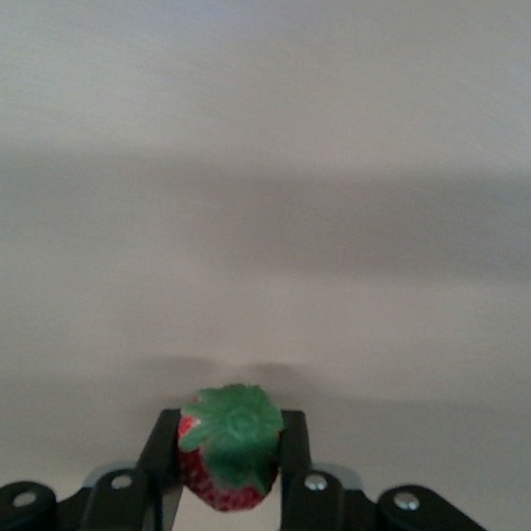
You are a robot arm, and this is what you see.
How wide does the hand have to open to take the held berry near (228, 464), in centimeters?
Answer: 2.7 cm
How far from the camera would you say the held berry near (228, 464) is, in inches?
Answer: 5.4 in
